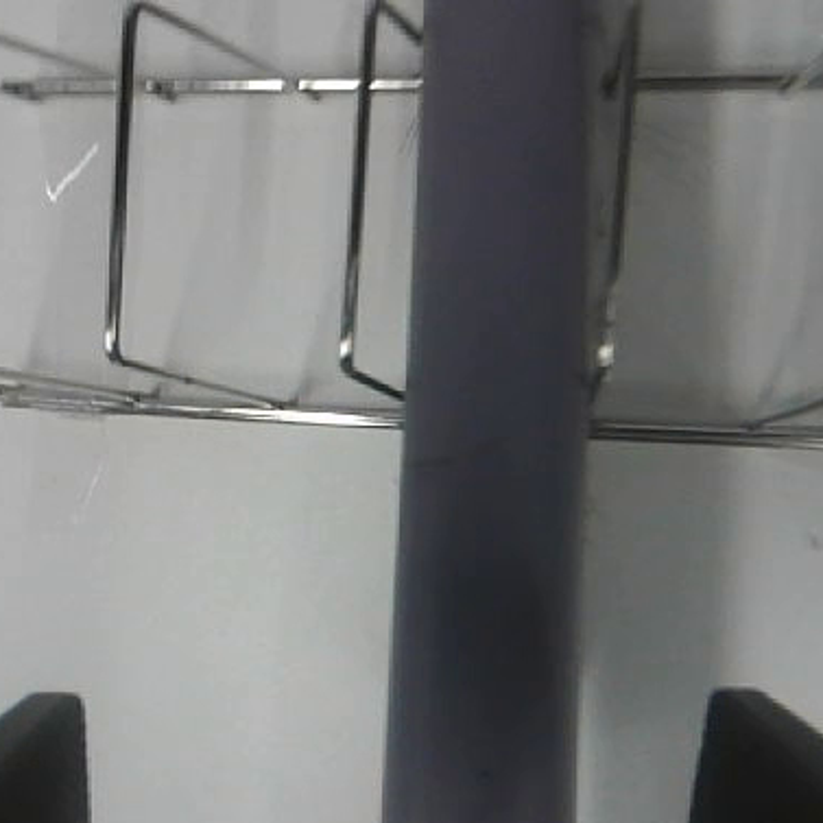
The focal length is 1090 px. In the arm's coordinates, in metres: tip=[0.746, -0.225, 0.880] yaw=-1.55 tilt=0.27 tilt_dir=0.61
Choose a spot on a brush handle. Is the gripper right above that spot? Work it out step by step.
Brush handle: pixel (494, 546)
Spot straight below the gripper: (429, 653)
Error right in the image ≈ 0.009 m
Error up in the image ≈ 0.016 m
Image right, in the arm's axes = (cos(yaw), sin(yaw)) = (cos(-1.55), sin(-1.55)) = (0.021, -1.000)
Image up, in the arm's axes = (-sin(yaw), cos(yaw)) = (1.000, 0.021)
Move = error right × image right + error up × image up = 0.009 × (0.021, -1.000) + 0.016 × (1.000, 0.021) = (0.016, -0.009) m
Target = tip + move = (0.746, -0.225) + (0.016, -0.009) = (0.762, -0.234) m
Length of the move = √(0.016² + (-0.009)²) = 0.018 m
Lined up (within 0.02 m)? 0.018 < 0.02, so yes
